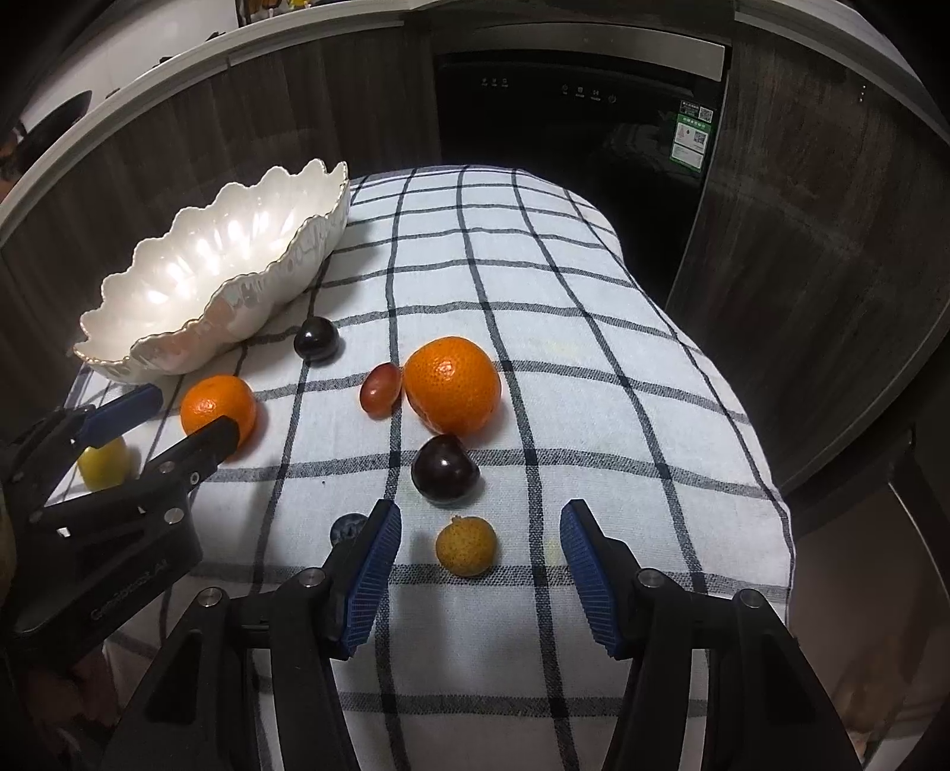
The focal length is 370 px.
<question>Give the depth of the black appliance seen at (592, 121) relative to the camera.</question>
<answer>37.2cm</answer>
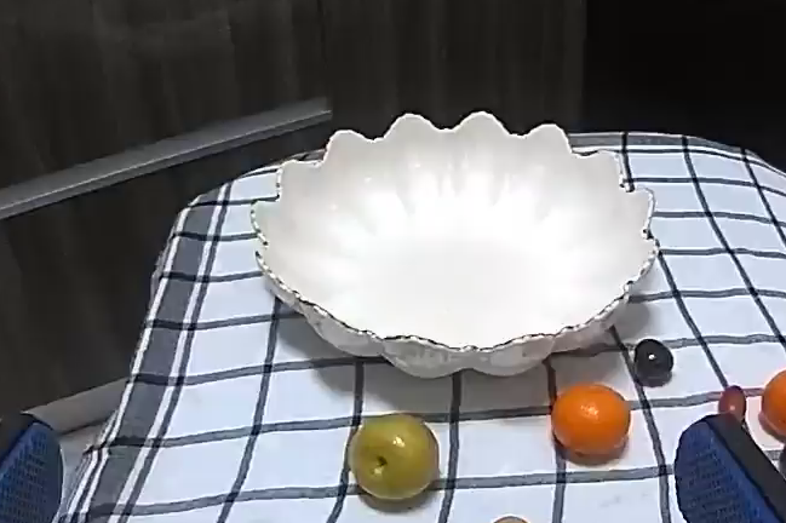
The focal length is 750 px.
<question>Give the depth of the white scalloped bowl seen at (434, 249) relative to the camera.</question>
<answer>58.2cm</answer>
